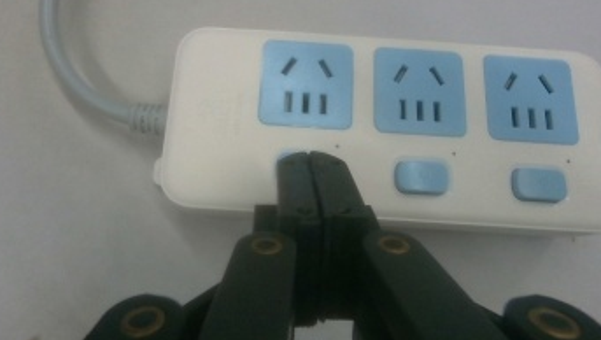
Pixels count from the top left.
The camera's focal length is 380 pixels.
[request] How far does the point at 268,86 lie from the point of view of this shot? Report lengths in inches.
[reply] 5.5 inches
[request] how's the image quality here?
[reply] it's a bit soft and hazy, but the main things are still easy to make out.
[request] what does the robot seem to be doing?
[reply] pressing a switch on a power strip
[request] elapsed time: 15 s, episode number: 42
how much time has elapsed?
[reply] 15 seconds
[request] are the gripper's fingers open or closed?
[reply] they're closed, with the tips pressed together.
